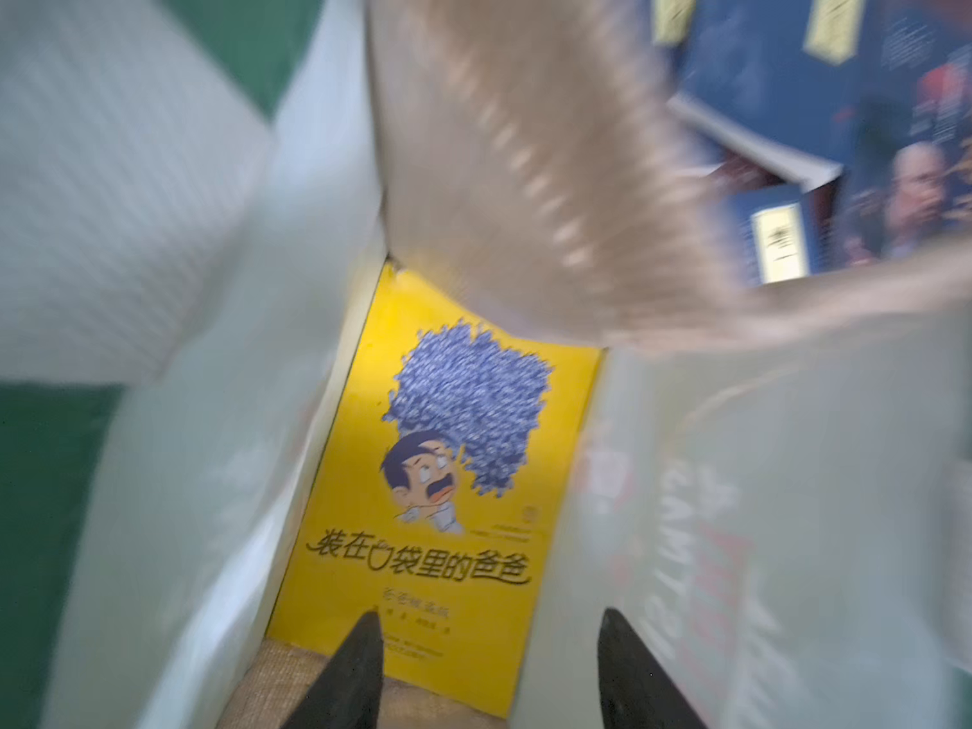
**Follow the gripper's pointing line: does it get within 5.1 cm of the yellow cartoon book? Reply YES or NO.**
NO.

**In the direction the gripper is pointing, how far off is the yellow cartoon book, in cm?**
14.3

